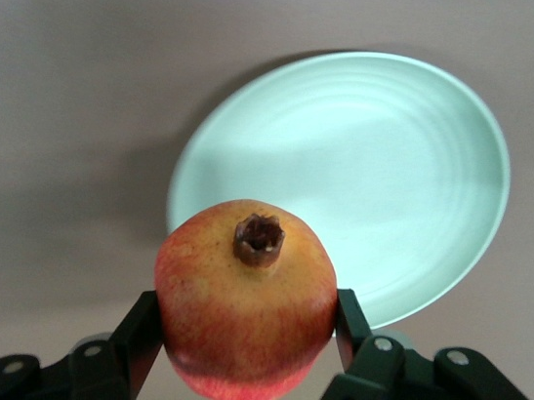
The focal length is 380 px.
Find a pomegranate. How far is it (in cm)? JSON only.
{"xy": [246, 278], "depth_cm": 12.2}
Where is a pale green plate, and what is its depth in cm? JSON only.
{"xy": [374, 145], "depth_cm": 24.6}
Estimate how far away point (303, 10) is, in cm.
20.9
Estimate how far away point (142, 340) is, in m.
0.128
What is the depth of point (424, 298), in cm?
28.8
